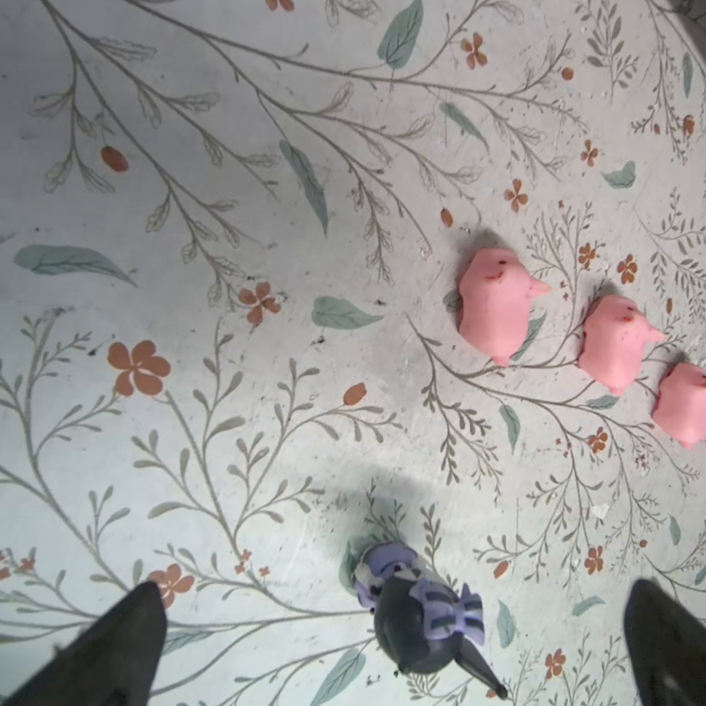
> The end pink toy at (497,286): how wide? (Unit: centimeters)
The span of the end pink toy at (497,286) from edge to edge is 3.4 cm.
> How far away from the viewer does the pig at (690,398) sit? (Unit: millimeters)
The camera is separated from the pig at (690,398) by 282 mm.
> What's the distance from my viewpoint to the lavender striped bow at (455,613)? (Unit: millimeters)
The lavender striped bow at (455,613) sits 172 mm from the camera.
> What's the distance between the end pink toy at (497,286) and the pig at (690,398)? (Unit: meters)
The end pink toy at (497,286) and the pig at (690,398) are 0.169 m apart.
